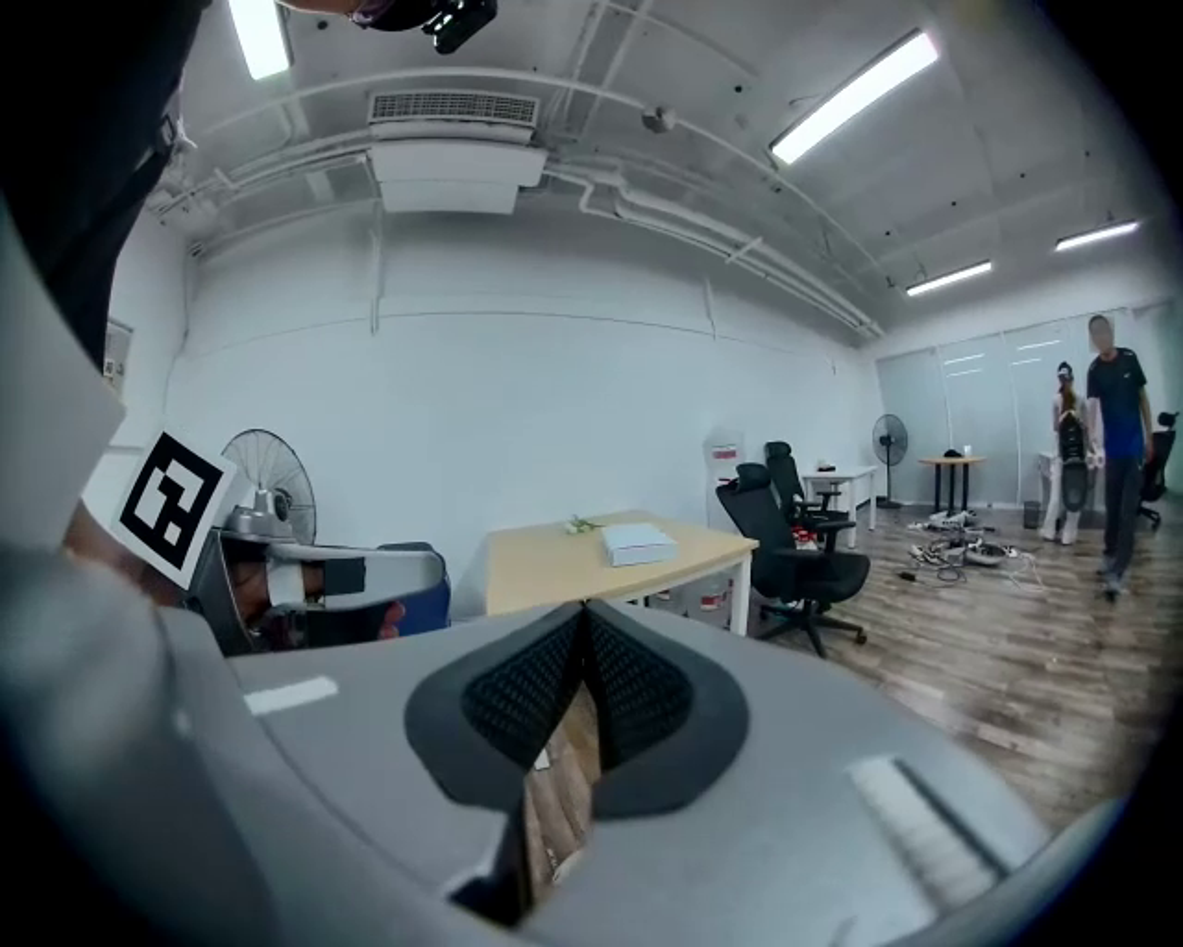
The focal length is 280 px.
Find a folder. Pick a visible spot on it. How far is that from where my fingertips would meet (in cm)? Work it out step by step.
Where the fingertips would meet: pixel (572, 598), depth ≈ 10.7 cm
Folder: pixel (636, 542), depth ≈ 98.9 cm
Ahead = object depth - fingertip depth = 98.9 - 10.7 = 88.2 cm
Right of the fingertips ≈ 17.9 cm
Down from the fingertips ≈ 22.4 cm
Distance = √(ahead² + right² + down²) = √(88.2² + 17.9² + 22.4²) = 92.7 cm
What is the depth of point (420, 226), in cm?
146.9
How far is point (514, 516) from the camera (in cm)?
163.7
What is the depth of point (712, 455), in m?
2.073
